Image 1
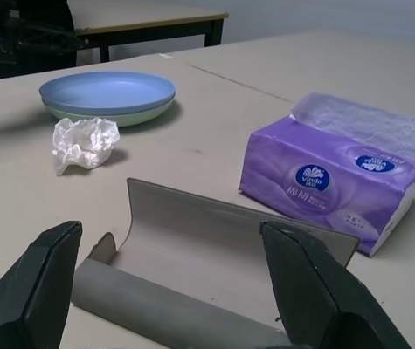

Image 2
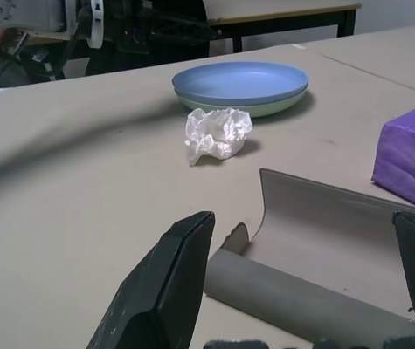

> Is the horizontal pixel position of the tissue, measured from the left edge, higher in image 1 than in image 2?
no
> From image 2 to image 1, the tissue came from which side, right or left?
right
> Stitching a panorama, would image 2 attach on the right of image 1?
no
